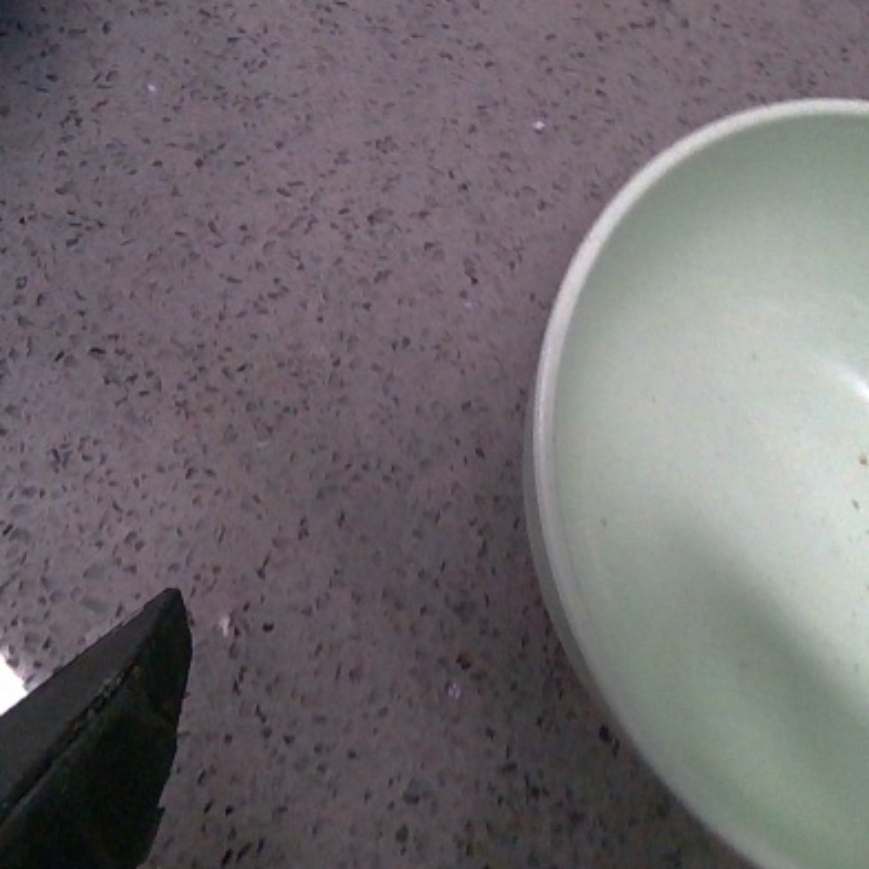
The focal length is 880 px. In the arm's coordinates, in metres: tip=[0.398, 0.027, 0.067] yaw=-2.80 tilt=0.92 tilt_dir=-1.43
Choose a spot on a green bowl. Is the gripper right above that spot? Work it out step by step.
Green bowl: at (852, 374)
Going straight down, the gripper lands at: (402, 671)
Offset right in the picture ≈ 0.097 m
Offset up in the picture ≈ 0.065 m
Picture right, in the arm's axes = (cos(yaw), sin(yaw)) = (cos(-2.80), sin(-2.80)) = (-0.942, -0.335)
Picture up, in the arm's axes = (-sin(yaw), cos(yaw)) = (0.335, -0.942)
Move = offset right × picture right + offset up × picture up = 0.097 × (-0.942, -0.335) + 0.065 × (0.335, -0.942) = (-0.070, -0.094) m
Goal = tip + move = (0.398, 0.027) + (-0.070, -0.094) = (0.328, -0.067) m
Length of the move = √((-0.070)² + (-0.094)²) = 0.117 m
Lined up (within 0.02 m)? 0.117 ≥ 0.02, so no
